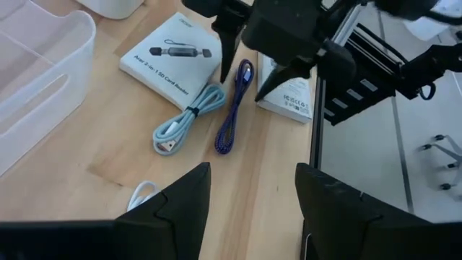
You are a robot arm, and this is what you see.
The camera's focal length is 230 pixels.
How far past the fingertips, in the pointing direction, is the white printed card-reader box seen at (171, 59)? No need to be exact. The white printed card-reader box seen at (171, 59): 7 in.
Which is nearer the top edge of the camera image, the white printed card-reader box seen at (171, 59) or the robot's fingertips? The white printed card-reader box seen at (171, 59) is nearer the top of the camera image than the robot's fingertips.
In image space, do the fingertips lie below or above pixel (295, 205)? In the image, the fingertips are above pixel (295, 205).
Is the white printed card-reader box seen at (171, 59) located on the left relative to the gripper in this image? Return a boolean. True
